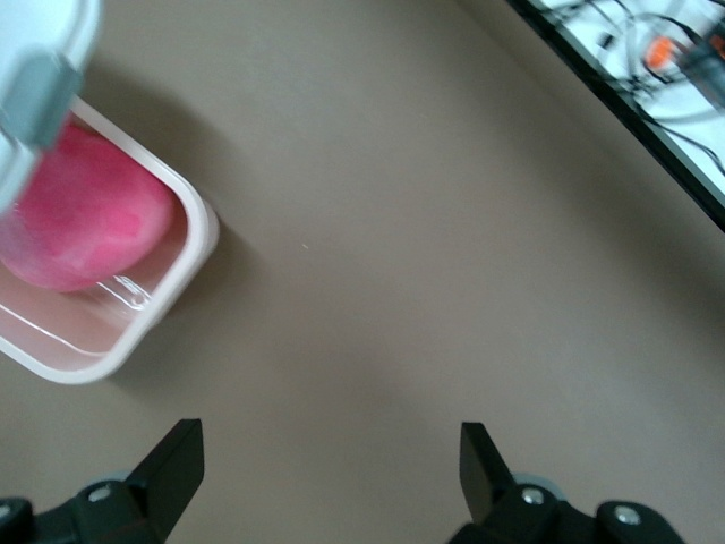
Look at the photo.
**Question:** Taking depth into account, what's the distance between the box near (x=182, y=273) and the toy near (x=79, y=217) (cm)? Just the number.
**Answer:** 12.9

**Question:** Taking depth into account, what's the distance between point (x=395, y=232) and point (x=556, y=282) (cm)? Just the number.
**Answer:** 22.1

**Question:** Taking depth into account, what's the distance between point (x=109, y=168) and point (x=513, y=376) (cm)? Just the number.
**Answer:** 53.4

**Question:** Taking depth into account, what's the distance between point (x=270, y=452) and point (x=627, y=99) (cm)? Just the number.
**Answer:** 63.2

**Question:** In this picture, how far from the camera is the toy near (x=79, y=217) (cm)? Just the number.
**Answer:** 42.9

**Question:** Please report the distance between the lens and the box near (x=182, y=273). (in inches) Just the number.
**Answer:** 15.9

